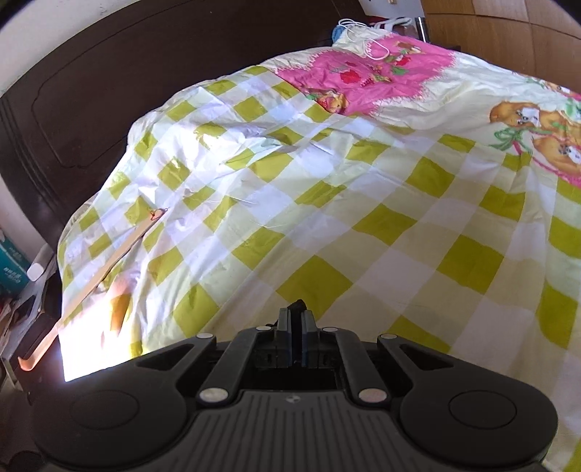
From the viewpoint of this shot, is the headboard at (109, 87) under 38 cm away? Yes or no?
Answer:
no
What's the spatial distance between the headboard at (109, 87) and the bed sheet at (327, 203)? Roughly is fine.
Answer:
Roughly 71 cm.
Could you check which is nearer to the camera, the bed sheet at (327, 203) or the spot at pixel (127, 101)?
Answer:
The bed sheet at (327, 203) is nearer.
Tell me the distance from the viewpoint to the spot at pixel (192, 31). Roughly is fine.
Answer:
About 59 cm from the camera.
